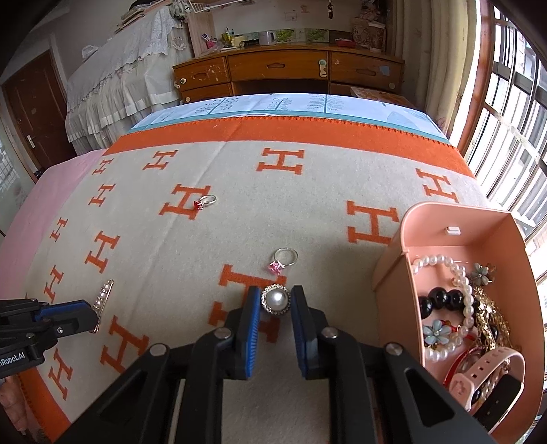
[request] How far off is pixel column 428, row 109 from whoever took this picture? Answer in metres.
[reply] Measured from the camera, pixel column 428, row 109 is 0.465 metres away.
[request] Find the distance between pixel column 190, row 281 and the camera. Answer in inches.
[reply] The distance from the camera to pixel column 190, row 281 is 5.5 inches.
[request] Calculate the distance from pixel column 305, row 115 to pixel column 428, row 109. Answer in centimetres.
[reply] Measured in 3D, the distance from pixel column 305, row 115 to pixel column 428, row 109 is 50.6 centimetres.
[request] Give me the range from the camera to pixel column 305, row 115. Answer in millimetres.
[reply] From where the picture was taken, pixel column 305, row 115 is about 295 millimetres away.
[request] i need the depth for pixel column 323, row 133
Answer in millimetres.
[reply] The range from the camera to pixel column 323, row 133 is 251 millimetres.
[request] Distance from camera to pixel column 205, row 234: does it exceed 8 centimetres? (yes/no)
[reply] yes
